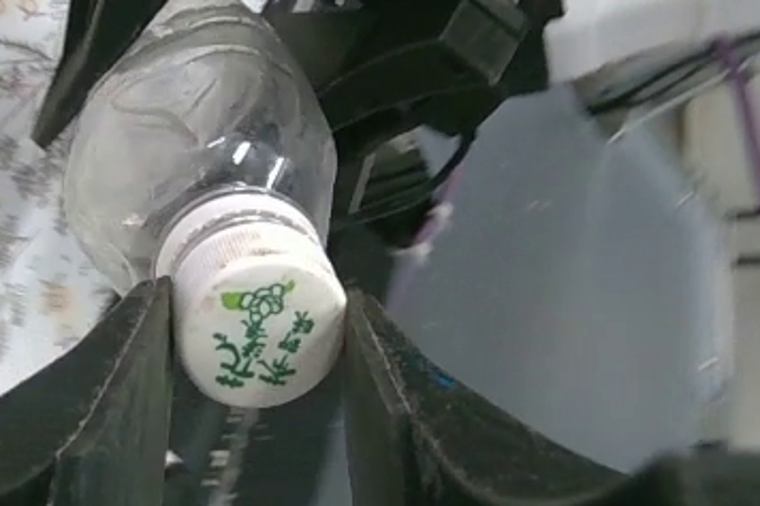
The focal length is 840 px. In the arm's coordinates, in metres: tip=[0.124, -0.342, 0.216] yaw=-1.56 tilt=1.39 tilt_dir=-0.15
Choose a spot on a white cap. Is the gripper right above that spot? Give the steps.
White cap: pixel (244, 259)
Spot straight below the gripper: (259, 309)
Gap right in the image: about -0.014 m
Gap up in the image: about 0.001 m
Image right, in the arm's axes = (cos(yaw), sin(yaw)) = (cos(-1.56), sin(-1.56)) = (0.011, -1.000)
Image up, in the arm's axes = (-sin(yaw), cos(yaw)) = (1.000, 0.011)
Move = gap right * image right + gap up * image up = -0.014 * (0.011, -1.000) + 0.001 * (1.000, 0.011) = (0.001, 0.014) m
Target = tip + move = (0.124, -0.342) + (0.001, 0.014) = (0.125, -0.328) m
Length of the move = sqrt(0.001^2 + 0.014^2) = 0.014 m
Lined up (within 0.02 m)? 0.014 < 0.02, so yes
